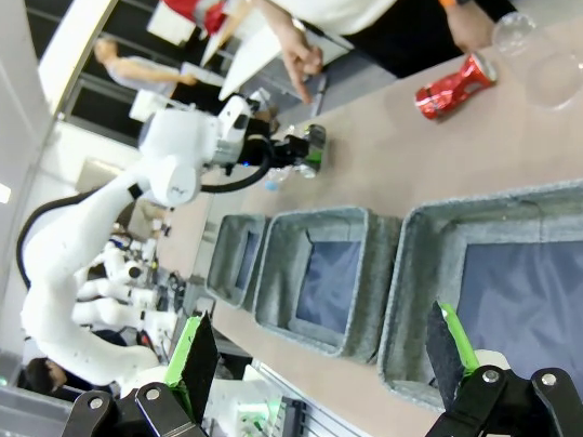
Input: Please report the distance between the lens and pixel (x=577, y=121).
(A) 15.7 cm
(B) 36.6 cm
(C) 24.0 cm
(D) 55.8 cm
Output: (B) 36.6 cm
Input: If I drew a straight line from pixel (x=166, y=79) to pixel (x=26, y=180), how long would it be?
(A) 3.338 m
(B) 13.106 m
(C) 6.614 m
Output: (A) 3.338 m
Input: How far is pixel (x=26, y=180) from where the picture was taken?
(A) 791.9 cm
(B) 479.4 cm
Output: (B) 479.4 cm
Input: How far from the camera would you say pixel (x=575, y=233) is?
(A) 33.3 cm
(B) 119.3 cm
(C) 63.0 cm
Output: (A) 33.3 cm
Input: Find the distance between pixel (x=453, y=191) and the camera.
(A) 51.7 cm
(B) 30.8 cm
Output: (A) 51.7 cm
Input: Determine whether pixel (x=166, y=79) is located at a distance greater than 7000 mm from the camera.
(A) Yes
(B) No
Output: (B) No
